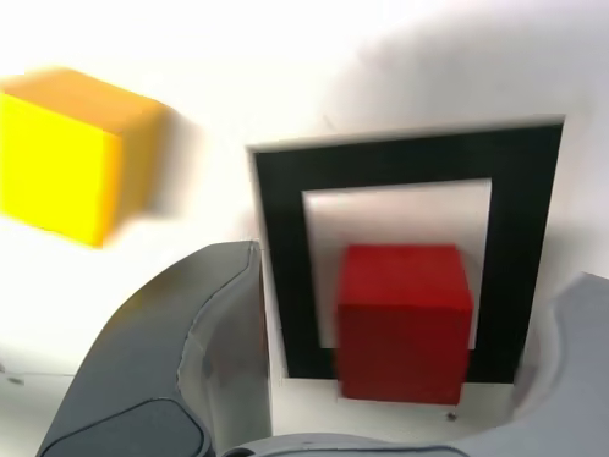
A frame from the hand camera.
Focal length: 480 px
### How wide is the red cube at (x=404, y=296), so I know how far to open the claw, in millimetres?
roughly 38 millimetres

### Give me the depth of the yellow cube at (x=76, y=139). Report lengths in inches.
roughly 5.2 inches

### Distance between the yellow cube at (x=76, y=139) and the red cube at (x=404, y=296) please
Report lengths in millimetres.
roughly 105 millimetres

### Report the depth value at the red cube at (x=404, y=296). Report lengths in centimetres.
roughly 14.4 centimetres

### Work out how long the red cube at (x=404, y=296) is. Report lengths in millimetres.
roughly 54 millimetres

